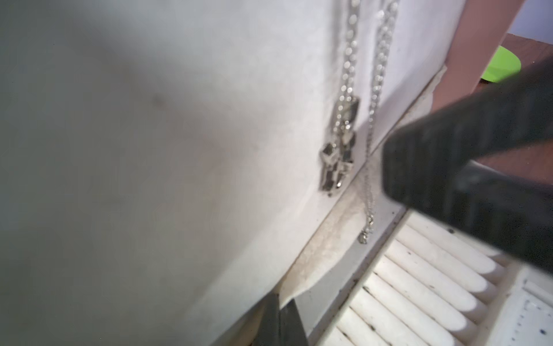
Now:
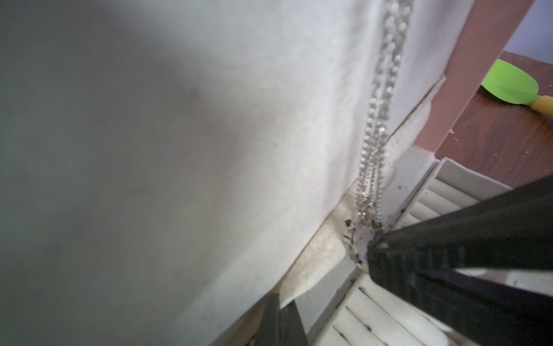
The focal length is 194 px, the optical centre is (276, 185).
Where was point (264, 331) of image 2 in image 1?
on the gripper
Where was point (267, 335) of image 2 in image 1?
on the gripper
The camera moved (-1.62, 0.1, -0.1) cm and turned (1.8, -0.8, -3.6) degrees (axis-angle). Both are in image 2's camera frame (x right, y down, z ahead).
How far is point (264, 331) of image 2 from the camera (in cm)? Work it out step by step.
Same point in image 1: it moves with the camera, so can't triangulate
Estimated depth ≈ 6.8 cm
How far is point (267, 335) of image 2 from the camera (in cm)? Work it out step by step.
Same point in image 1: it moves with the camera, so can't triangulate
Estimated depth ≈ 6.7 cm
